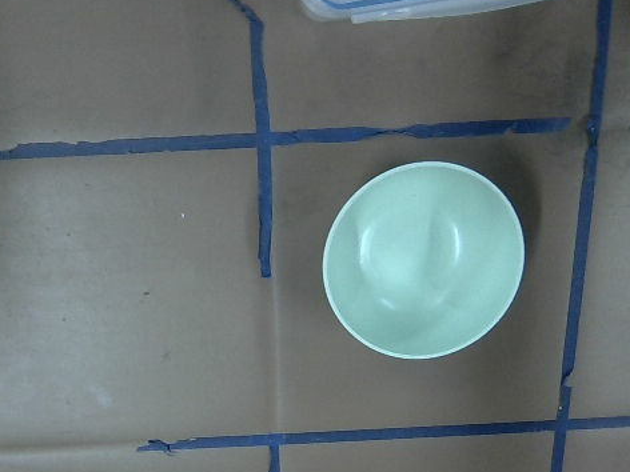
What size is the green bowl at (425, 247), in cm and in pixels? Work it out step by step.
Physical size ≈ 13.4 cm
Edge pixels: (323, 260), (523, 260)
Apparent size = 523 - 323 = 200 px
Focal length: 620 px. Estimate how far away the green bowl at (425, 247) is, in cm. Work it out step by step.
Distance = focal length × physical size / apparent size = 620 × 13.4 / 200 = 41.5 cm
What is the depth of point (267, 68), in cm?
42.7
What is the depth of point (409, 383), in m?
0.50
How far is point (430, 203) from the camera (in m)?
0.45
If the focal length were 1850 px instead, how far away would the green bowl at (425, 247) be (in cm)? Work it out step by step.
Distance = focal length × physical size / apparent size = 1850 × 13.4 / 200 = 124.0 cm
